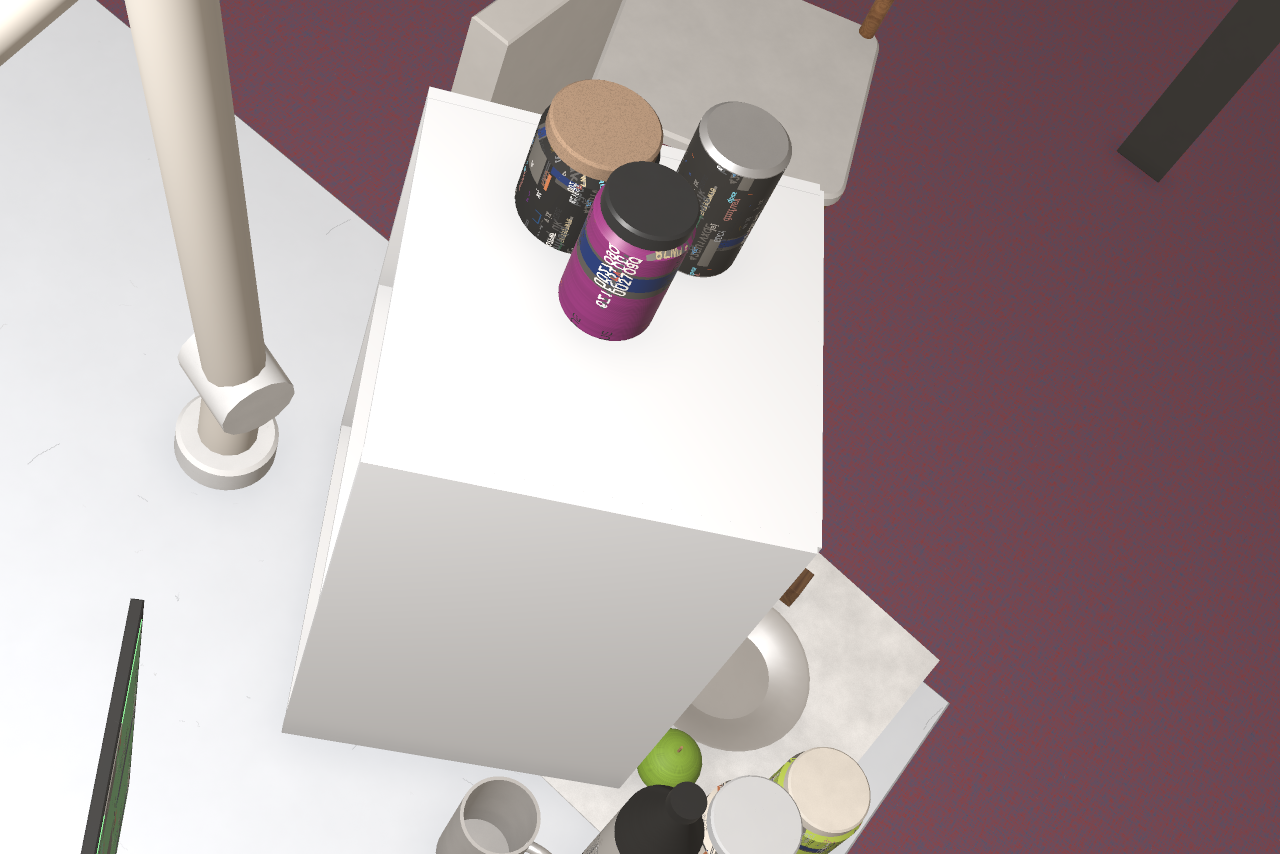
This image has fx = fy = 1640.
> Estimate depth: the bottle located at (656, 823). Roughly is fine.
Approx. 1.3 m.
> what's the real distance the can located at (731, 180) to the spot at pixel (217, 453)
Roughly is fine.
Approx. 0.6 m.
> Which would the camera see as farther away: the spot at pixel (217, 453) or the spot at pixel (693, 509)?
The spot at pixel (217, 453).
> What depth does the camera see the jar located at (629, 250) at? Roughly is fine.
Approx. 1.0 m.
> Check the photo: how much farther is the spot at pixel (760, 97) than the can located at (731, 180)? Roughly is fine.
Approx. 1.6 m.
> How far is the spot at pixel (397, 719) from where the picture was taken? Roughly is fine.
Approx. 1.4 m.
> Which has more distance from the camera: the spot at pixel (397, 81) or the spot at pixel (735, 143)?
The spot at pixel (397, 81).
